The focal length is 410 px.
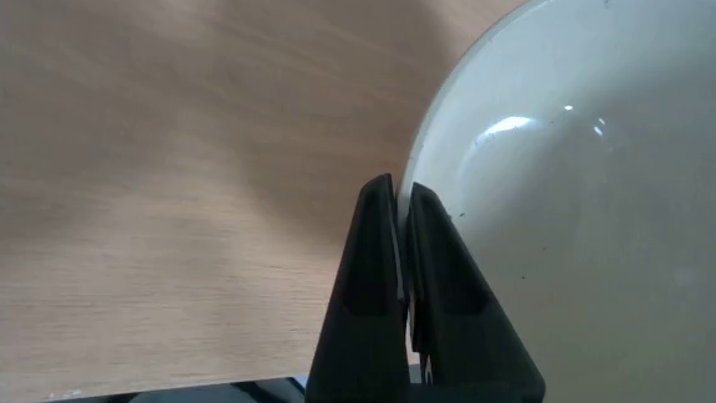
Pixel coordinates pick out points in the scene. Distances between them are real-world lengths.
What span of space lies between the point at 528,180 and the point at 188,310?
137 mm

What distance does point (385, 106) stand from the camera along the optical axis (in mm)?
211

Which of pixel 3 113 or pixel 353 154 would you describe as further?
pixel 353 154

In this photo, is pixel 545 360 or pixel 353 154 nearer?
pixel 545 360

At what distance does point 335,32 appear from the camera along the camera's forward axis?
0.20 metres

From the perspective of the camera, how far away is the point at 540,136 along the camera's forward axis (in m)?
0.15

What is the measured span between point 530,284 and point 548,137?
0.06 metres

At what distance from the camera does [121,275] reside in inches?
5.46

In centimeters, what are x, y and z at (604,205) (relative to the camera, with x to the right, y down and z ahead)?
(9.7, 0.2, 15.6)

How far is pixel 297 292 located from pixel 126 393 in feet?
0.23

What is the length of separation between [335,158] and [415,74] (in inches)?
2.93

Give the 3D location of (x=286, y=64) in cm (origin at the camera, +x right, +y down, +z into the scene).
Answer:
(-3.2, -6.1, 18.2)

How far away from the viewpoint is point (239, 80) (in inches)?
6.66

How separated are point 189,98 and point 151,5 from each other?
0.04 metres

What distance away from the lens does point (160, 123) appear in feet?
0.49

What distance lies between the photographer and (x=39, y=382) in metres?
0.12

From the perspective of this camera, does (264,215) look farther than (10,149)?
Yes

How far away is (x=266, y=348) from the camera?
0.544ft

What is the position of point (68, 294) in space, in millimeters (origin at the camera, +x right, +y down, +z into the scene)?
(-93, 30, 130)

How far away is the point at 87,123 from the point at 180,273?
60mm

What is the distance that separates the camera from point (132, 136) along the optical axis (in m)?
0.14
